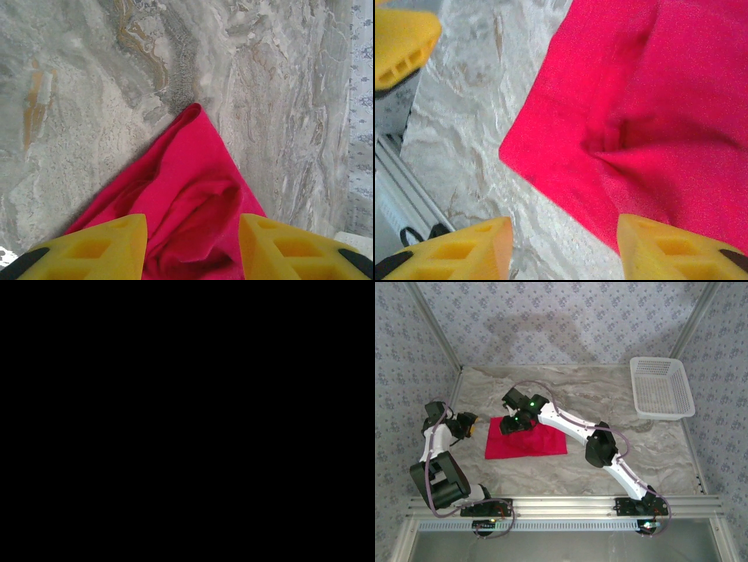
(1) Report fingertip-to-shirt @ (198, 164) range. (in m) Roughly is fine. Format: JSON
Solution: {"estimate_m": 0.13}
